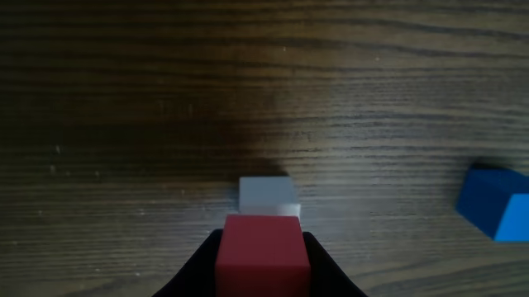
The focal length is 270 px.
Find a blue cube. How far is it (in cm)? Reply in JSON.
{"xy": [496, 203], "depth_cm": 12.4}
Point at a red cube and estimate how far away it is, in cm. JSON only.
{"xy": [264, 247], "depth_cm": 8.0}
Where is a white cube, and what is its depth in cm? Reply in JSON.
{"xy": [269, 196], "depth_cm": 11.6}
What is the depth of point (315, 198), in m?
0.141
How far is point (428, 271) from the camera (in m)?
0.164
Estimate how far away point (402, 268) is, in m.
0.162
